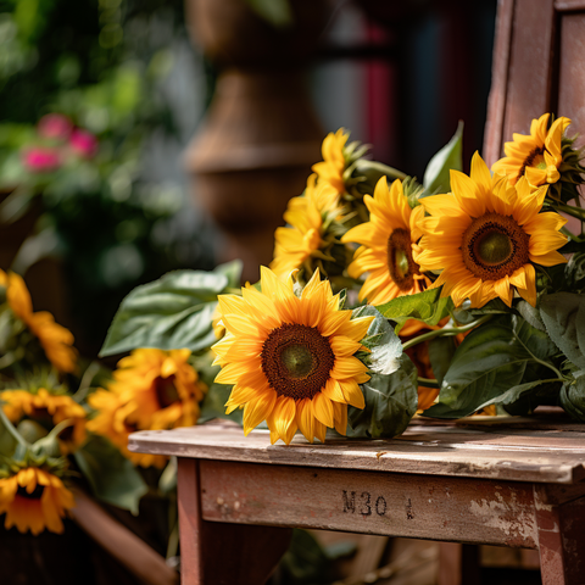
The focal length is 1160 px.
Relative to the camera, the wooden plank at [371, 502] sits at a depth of 37.0 inches.
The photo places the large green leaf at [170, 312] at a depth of 47.2 inches.
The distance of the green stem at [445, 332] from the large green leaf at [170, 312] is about 12.2 inches.
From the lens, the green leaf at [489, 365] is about 39.6 inches away.
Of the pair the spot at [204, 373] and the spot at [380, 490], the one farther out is the spot at [204, 373].
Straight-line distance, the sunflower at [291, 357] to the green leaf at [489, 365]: 7.1 inches.
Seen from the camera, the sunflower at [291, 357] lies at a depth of 37.4 inches.
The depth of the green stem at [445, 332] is 41.0 inches.
